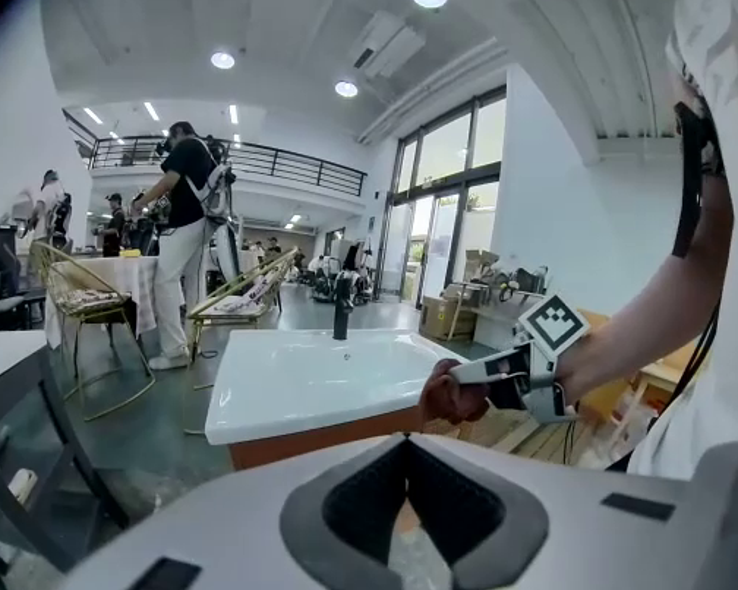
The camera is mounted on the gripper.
**Give the depth of the spot at <388, 319> relative to the camera.
(A) 10.7 ft
(B) 16.9 ft**
(A) 10.7 ft

**Let me know the depth of the spot at <552, 322>.
(A) 0.7 ft
(B) 0.4 ft**
(A) 0.7 ft

**Please tell me the depth of the spot at <232, 299> as seen from the camera.
(A) 2.4 ft
(B) 1.3 ft**
(A) 2.4 ft

**Check whether the distance from the camera to the spot at <277, 483> is below 0.09 ft.
(A) Yes
(B) No**
(B) No

**Say the depth of the spot at <381, 154>.
(A) 4.1 ft
(B) 18.2 ft
(C) 8.6 ft
(D) 38.4 ft**
(B) 18.2 ft

**Estimate how far from the lens the spot at <409, 119> is.
(A) 95.8 ft
(B) 14.6 ft
(C) 51.2 ft
(D) 27.3 ft**
(B) 14.6 ft

**What's the distance to the spot at <406, 281> from the camera position?
(A) 30.7 ft
(B) 15.4 ft**
(B) 15.4 ft

**Can you measure the spot at <406, 281> to the spot at <388, 319>?
(A) 8.1 ft
(B) 5.4 ft**
(B) 5.4 ft

